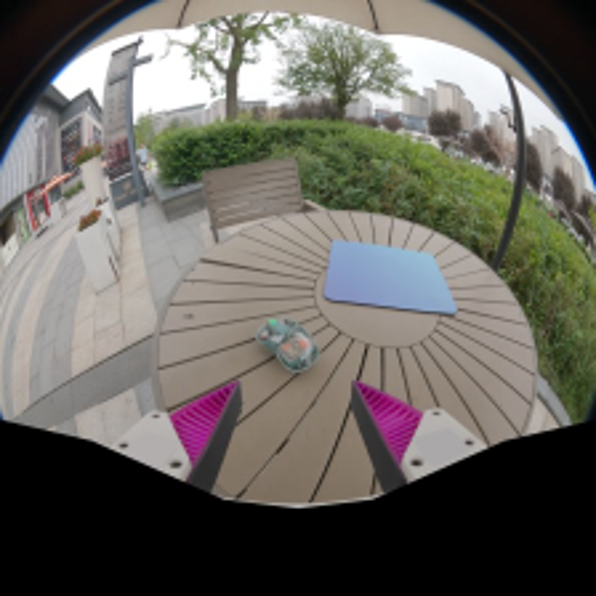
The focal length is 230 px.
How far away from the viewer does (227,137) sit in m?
2.632

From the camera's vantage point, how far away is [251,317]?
37.3cm

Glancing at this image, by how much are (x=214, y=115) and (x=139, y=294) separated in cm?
409.0

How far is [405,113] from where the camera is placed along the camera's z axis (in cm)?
345.6

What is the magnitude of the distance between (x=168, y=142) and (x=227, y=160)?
0.961 metres

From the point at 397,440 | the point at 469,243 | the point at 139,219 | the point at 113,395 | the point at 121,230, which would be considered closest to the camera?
the point at 397,440

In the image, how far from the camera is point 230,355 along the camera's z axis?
316mm

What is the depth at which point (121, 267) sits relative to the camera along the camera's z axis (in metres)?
1.886

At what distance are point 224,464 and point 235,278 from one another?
1.116ft

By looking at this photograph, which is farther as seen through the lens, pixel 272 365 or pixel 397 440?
pixel 272 365

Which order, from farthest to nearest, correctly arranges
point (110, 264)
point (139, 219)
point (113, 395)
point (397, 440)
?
point (139, 219) > point (110, 264) > point (113, 395) > point (397, 440)

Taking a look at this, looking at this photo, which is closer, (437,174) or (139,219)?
(437,174)

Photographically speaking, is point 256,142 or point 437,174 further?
point 256,142

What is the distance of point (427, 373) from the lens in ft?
0.929

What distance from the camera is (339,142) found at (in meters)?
2.552

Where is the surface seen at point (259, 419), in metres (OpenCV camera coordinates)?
(-0.046, 0.144, 0.246)

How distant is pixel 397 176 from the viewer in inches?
68.25

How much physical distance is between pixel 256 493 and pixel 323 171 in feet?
8.505

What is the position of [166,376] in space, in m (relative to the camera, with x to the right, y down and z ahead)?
(-0.189, 0.113, 0.280)

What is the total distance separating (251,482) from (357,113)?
19.791ft

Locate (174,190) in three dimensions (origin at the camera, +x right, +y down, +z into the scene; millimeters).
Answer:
(-1729, -1491, 2656)

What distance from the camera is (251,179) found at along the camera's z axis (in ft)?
3.261

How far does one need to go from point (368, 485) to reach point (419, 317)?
0.284m
